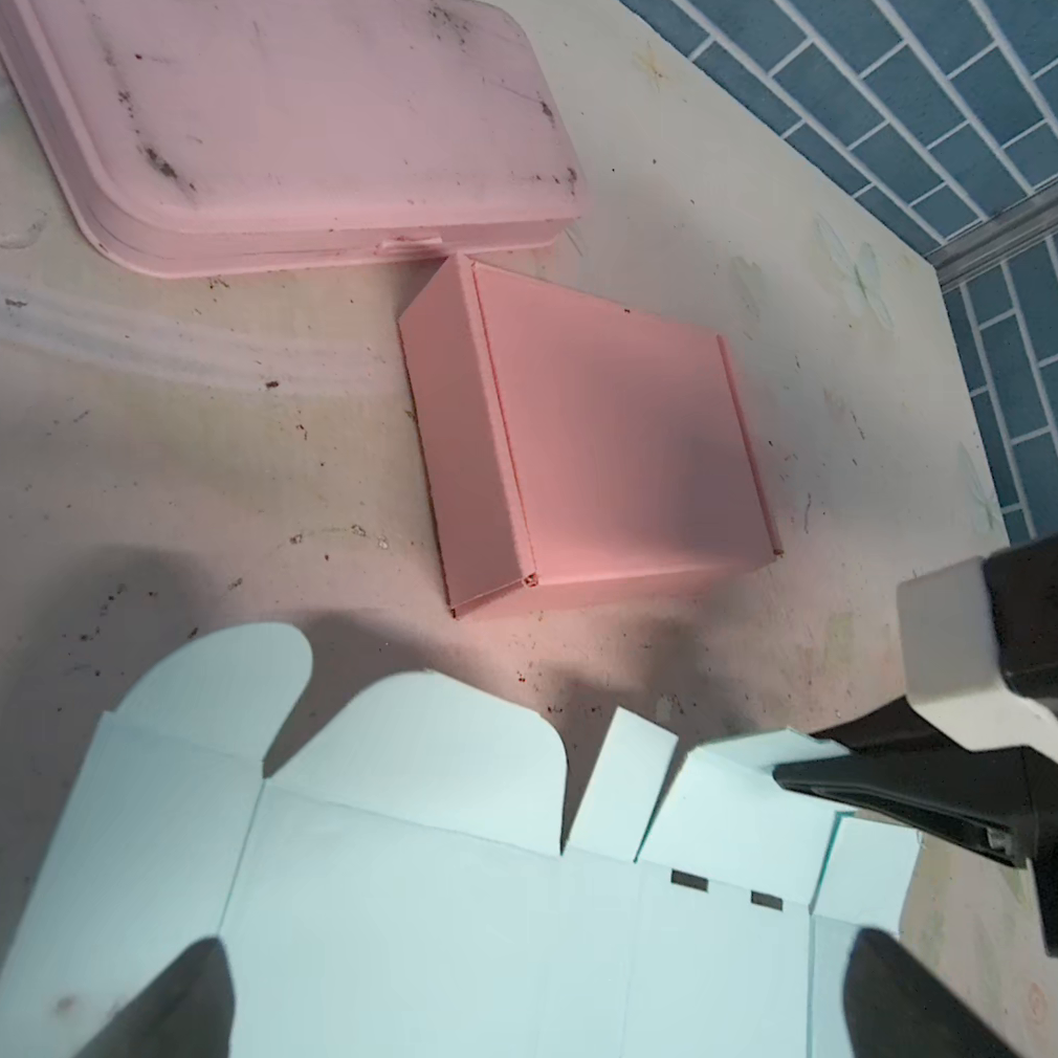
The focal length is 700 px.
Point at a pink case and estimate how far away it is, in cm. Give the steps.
Position in the image: (284, 113)
Edge pixels: (2, 58), (580, 206)
Apparent size = √((580 − 2)² + (206 − 58)²) = 597 px
Actual size ≈ 19.5 cm
Depth = focal length × actual size / apparent size = 700 × 19.5 / 597 = 22.9 cm
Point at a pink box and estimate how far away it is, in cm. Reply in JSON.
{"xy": [577, 405], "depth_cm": 24.6}
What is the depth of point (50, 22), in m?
0.176
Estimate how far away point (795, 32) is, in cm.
51.6
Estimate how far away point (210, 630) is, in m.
0.192
